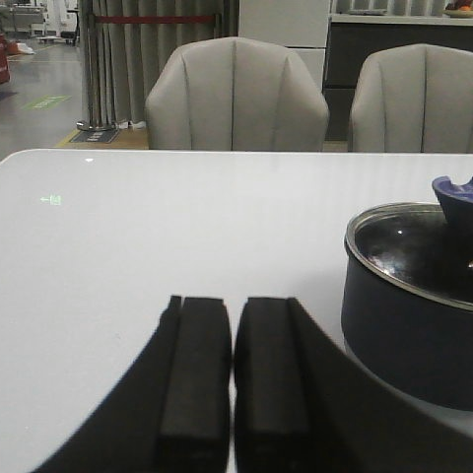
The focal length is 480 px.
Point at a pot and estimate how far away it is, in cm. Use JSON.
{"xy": [446, 317], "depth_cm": 30.7}
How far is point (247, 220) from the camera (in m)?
0.615
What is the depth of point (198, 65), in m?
1.272
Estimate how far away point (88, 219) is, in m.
0.605
